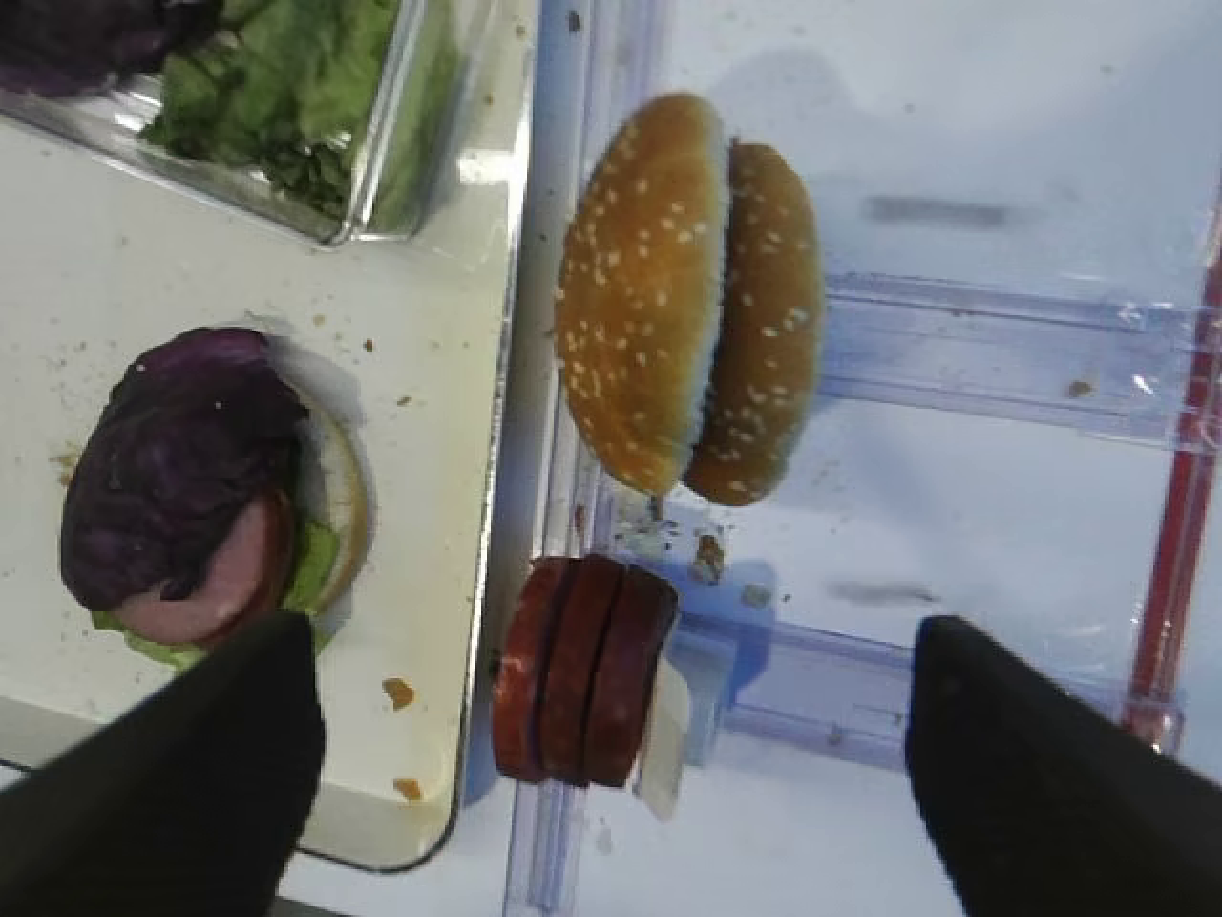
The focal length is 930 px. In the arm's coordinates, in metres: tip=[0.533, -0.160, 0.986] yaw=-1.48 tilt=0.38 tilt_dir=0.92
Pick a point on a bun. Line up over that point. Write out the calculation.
Bun: pixel (638, 295)
Where the gripper would land: (738, 518)
Gap right in the image: about -0.018 m
Gap up in the image: about 0.052 m
Image right, in the arm's axes = (cos(yaw), sin(yaw)) = (cos(-1.48), sin(-1.48)) = (0.091, -0.996)
Image up, in the arm's axes = (-sin(yaw), cos(yaw)) = (0.996, 0.091)
Move = gap right * image right + gap up * image up = -0.018 * (0.091, -0.996) + 0.052 * (0.996, 0.091) = (0.050, 0.023) m
New position = tip + move = (0.533, -0.160) + (0.050, 0.023) = (0.583, -0.137) m
Length of the move = sqrt(0.050^2 + 0.023^2) = 0.055 m
Lined up before moving (within 0.02 m)? 0.055 >= 0.02, so no
